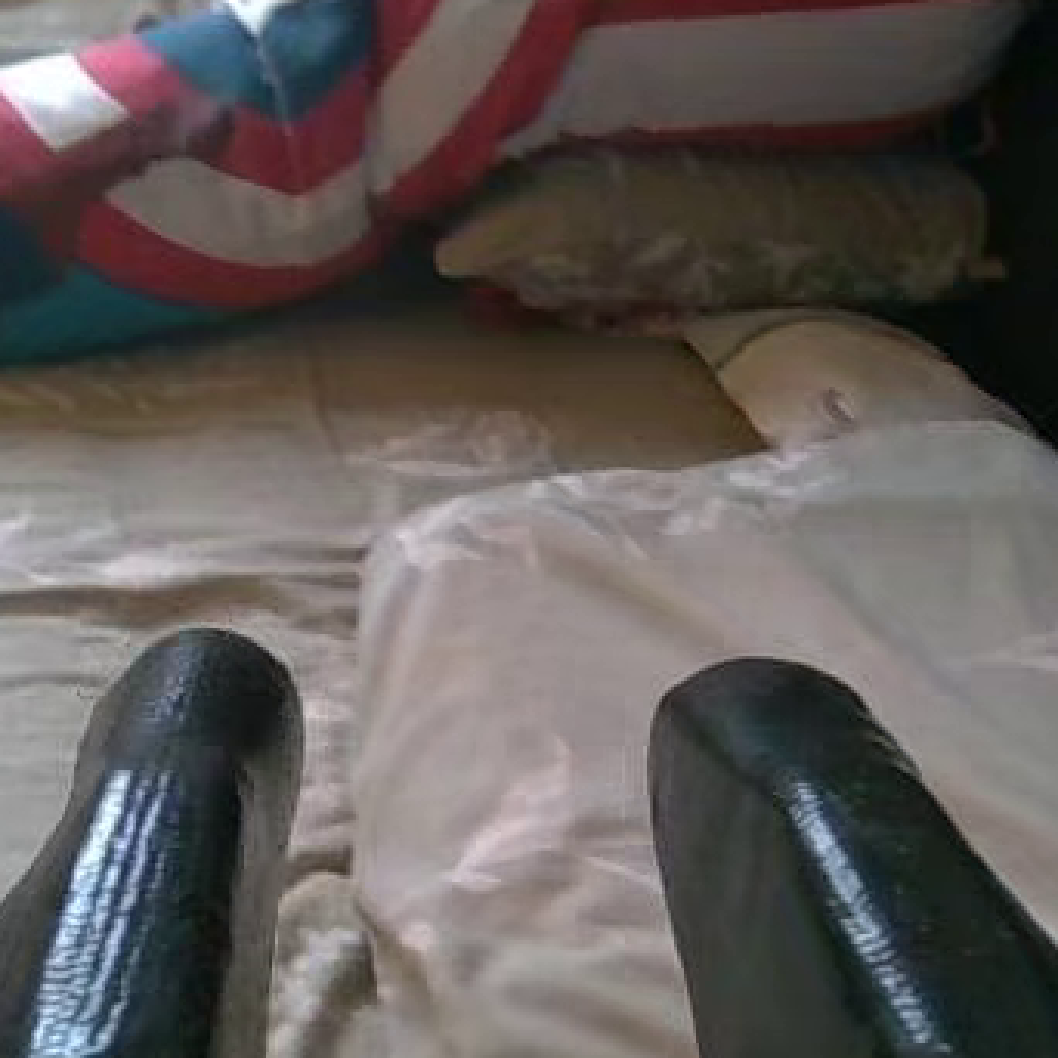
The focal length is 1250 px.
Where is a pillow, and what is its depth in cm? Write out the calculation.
Pixel: (586, 230)
Edge pixels: (450, 232), (985, 232)
Size in pixels = 985 - 450 = 535 px
True size ~ 41.1 cm
Depth = focal length * true size / size in pixels = 1250 * 41.1 / 535 = 96.0 cm
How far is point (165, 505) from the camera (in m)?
0.792
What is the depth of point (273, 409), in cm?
88.3
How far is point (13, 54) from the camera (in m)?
1.057
